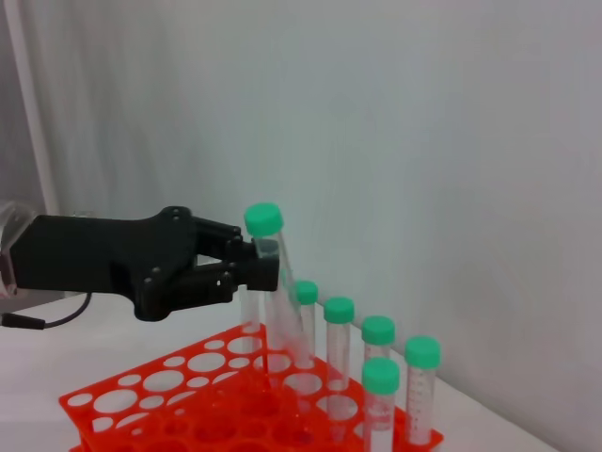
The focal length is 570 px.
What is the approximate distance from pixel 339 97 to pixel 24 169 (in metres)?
0.811

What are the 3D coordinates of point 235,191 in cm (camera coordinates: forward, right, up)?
(65.4, -8.3, 4.1)

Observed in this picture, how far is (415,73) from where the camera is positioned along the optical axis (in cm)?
42.3

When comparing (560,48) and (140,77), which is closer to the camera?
(560,48)

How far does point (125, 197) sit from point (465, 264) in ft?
2.063

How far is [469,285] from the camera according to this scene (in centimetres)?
42.2

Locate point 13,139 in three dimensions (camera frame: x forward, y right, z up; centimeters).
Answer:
(105.1, -53.7, 16.0)

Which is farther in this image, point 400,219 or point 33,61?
point 33,61

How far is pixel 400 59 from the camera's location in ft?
1.411

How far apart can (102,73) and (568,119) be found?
0.706 meters

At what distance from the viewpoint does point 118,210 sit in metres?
0.932

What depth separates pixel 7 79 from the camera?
3.315ft

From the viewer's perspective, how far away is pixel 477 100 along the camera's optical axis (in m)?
0.386

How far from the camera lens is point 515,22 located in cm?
35.4

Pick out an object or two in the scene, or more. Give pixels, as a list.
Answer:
- tube (286,315)
- rack (189,396)

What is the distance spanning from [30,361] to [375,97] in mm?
361

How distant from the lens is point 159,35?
0.709 metres

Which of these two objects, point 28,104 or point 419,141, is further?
point 28,104
